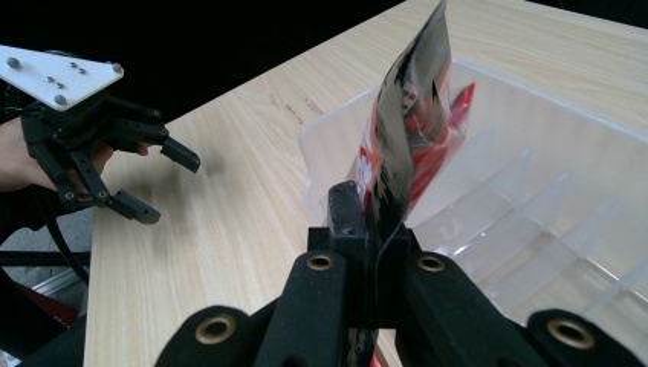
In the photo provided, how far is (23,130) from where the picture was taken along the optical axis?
26.9cm

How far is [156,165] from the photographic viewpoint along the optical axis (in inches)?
16.47

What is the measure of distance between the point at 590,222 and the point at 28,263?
58.31 inches

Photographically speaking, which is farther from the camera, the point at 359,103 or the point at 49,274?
the point at 49,274

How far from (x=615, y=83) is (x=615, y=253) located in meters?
0.195

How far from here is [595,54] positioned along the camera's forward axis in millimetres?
333

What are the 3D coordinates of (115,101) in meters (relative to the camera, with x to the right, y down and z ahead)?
(-0.197, -0.077, 0.313)

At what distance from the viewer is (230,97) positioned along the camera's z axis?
18.99 inches

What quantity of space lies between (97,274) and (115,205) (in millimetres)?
91

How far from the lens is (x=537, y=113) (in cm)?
20.1

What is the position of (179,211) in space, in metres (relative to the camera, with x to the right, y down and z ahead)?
(-0.151, 0.030, 0.348)

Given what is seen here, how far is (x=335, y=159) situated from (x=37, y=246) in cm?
155.2

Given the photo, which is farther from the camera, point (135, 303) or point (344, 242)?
point (135, 303)

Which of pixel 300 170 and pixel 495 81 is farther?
pixel 300 170

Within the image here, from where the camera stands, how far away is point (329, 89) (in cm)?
42.1

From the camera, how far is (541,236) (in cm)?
22.9

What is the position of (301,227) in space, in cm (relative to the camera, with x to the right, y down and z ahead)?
(-1.9, 3.8, 29.0)

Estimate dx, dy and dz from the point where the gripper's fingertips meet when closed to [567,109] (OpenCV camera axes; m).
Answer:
(0.126, -0.047, 0.070)

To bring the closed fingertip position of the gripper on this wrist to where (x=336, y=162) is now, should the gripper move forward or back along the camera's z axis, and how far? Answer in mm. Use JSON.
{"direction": "forward", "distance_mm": 145}

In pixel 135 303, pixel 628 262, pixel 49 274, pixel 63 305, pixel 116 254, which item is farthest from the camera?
pixel 49 274

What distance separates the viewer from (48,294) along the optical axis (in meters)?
1.173

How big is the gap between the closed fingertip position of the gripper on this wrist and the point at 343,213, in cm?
2.6

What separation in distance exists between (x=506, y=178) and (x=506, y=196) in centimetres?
1.9

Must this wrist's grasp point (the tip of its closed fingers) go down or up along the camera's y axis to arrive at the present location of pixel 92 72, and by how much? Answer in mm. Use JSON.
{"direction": "up", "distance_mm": 96}

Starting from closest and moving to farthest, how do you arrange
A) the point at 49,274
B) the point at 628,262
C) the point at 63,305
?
the point at 628,262, the point at 63,305, the point at 49,274

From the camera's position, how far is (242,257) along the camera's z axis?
0.286 metres

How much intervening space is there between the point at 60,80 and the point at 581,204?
0.374 m
